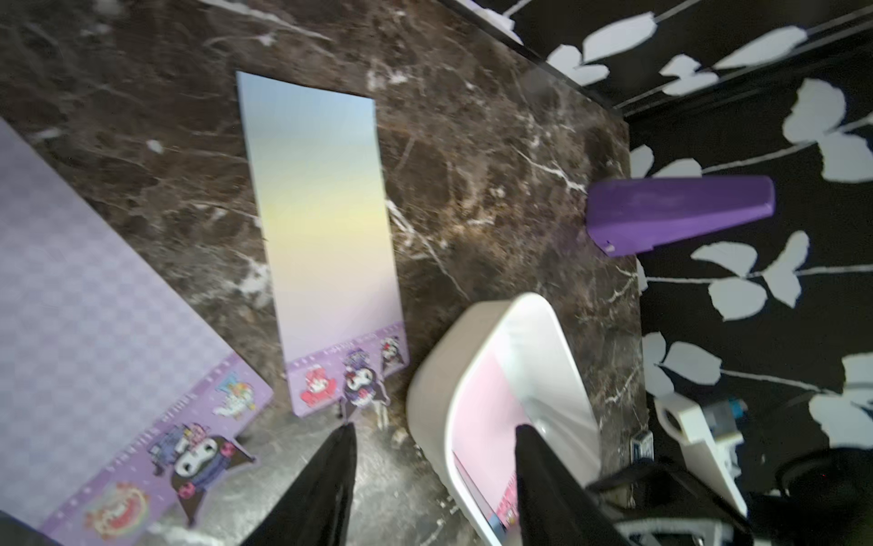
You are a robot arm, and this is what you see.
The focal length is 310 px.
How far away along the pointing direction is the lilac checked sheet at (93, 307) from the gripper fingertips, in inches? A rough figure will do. 2
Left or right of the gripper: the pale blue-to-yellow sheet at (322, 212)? left
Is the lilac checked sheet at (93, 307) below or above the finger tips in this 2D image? above
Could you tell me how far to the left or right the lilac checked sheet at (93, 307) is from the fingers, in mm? left: 160
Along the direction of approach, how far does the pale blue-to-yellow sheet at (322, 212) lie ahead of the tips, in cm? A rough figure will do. 15
